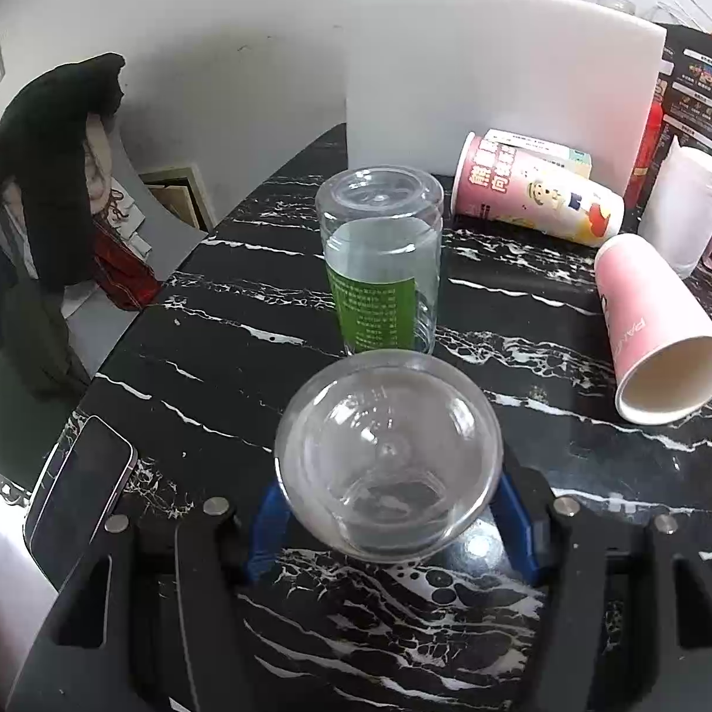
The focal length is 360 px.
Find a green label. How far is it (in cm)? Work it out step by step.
Position in the image: (377, 314)
Edges: (336, 309), (416, 305)
Apparent size = sqrt((416 - 336)^2 + (309 - 305)^2) = 80 px
Actual size ≈ 4.5 cm
Depth = focal length * actual size / apparent size = 360 * 4.5 / 80 = 20.2 cm
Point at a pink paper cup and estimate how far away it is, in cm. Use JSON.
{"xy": [673, 359], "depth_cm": 20.0}
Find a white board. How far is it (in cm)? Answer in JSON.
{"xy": [442, 61], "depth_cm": 31.8}
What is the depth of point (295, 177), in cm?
46.2
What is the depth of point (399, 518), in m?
0.077
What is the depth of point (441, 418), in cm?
9.2
